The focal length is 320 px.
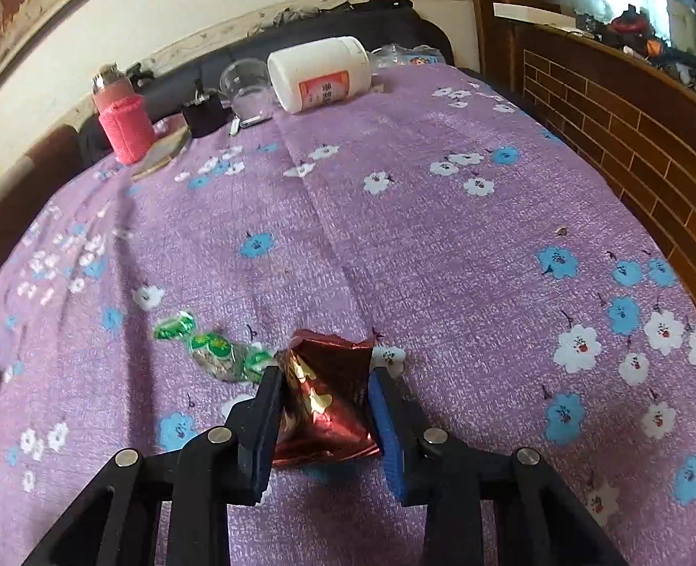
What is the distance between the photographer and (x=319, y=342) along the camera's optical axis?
109 mm

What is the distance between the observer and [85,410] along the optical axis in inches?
5.36

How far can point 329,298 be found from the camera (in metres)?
0.16

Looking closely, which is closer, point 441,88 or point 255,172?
point 255,172

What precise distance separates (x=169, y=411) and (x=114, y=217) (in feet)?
0.82

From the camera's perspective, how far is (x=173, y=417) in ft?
0.42

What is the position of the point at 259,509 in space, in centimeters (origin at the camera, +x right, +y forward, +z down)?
(-3.4, 9.9, 9.1)

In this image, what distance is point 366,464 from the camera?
10.7cm

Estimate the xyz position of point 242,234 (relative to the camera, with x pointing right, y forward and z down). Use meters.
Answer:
(-0.073, 0.210, -0.034)

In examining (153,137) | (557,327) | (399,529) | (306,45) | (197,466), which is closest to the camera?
(197,466)

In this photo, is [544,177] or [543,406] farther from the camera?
[544,177]

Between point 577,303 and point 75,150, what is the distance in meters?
2.01

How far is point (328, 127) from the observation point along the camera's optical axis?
29.9 cm

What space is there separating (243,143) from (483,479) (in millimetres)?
371

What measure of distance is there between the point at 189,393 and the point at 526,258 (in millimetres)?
191

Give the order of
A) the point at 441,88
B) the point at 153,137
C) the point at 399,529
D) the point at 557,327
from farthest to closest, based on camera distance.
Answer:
the point at 153,137
the point at 441,88
the point at 557,327
the point at 399,529

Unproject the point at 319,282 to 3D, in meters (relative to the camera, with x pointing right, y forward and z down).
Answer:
(-0.015, 0.170, 0.000)

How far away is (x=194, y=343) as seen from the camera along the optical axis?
0.13 m

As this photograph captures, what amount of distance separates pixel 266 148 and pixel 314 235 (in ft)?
0.54

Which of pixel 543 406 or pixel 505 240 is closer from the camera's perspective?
pixel 543 406

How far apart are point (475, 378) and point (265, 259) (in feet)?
0.45

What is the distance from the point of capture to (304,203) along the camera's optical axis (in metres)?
0.22

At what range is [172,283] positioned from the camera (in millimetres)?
191
